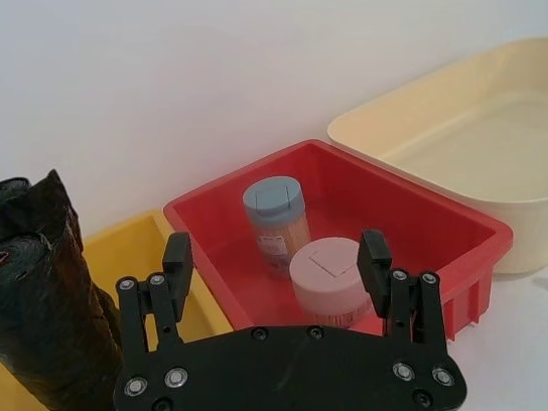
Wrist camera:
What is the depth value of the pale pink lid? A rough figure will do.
9 inches
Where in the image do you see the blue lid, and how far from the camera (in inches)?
(277,216), 13 inches
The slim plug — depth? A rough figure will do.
I can't see the slim plug here.
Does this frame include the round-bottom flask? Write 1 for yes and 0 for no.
0
